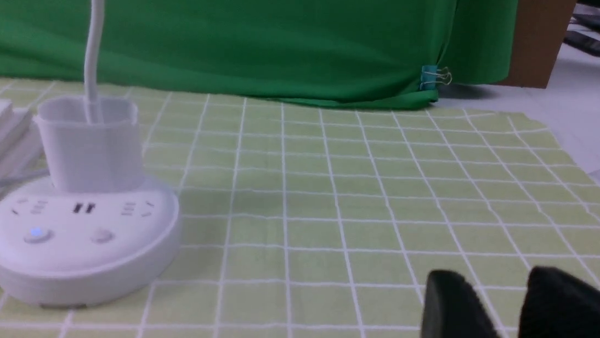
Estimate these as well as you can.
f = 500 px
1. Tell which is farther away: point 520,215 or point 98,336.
Point 520,215
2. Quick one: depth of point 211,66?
Approximately 0.628 meters
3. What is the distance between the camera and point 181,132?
Approximately 0.540 meters
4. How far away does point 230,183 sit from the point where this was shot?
Approximately 0.465 meters
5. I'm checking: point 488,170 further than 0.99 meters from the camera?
No
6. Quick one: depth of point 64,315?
Approximately 0.321 meters
